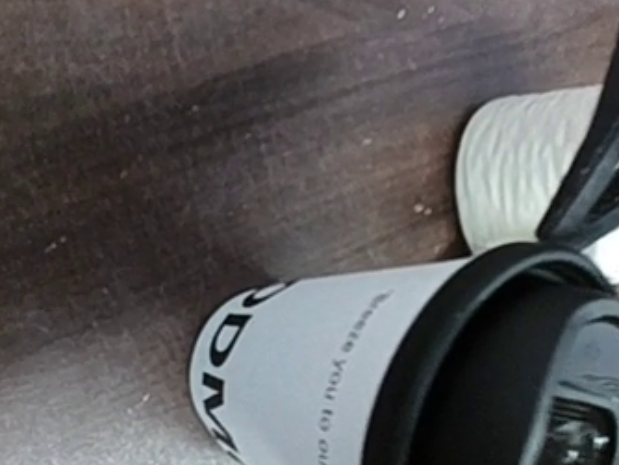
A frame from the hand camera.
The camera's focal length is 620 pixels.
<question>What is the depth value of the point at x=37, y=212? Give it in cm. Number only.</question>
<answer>18</answer>
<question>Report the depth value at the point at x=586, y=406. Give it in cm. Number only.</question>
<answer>12</answer>
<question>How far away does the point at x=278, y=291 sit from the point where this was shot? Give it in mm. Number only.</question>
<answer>189</answer>
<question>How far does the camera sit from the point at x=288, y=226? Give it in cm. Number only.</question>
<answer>23</answer>
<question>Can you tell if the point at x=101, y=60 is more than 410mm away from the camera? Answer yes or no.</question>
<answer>No</answer>
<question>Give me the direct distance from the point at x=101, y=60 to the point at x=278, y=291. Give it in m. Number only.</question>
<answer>0.09</answer>
